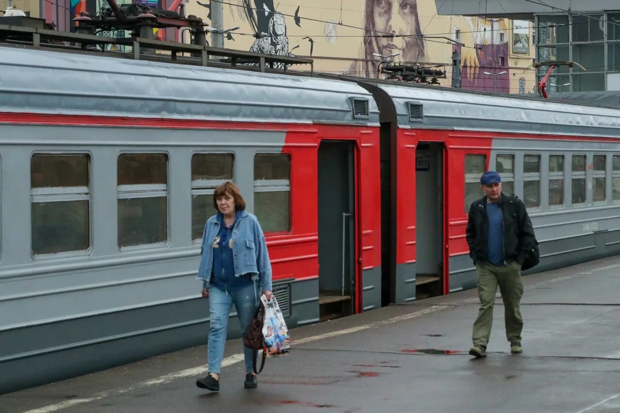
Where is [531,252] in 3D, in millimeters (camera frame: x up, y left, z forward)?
(-398, -1915, 13583)

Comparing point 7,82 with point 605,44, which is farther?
point 605,44

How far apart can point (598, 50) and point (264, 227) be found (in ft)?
177

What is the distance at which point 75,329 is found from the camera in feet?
40.0

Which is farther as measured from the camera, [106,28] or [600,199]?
[600,199]

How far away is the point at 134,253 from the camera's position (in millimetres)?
13175

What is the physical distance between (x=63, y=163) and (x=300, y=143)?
449 cm

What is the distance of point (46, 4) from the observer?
70943mm

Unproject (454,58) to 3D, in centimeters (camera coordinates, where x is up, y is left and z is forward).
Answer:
(586, -572, 6206)

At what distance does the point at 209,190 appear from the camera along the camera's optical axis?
47.6 ft

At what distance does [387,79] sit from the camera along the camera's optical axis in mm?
22860

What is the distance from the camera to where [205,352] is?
13.8 meters

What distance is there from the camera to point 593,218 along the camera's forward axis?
2783cm

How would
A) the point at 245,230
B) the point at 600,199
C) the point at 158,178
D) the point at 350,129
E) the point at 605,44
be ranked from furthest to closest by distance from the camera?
1. the point at 605,44
2. the point at 600,199
3. the point at 350,129
4. the point at 158,178
5. the point at 245,230

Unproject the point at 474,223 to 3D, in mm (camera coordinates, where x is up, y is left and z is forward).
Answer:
(-149, -1447, 13760)

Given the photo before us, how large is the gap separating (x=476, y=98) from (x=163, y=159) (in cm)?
930

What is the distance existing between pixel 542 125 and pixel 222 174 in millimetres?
11044

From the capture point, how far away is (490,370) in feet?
41.2

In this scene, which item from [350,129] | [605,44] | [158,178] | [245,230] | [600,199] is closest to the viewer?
[245,230]

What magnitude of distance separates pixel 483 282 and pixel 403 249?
5.57 metres

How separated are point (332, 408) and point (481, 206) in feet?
11.8

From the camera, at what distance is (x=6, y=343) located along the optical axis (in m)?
11.3
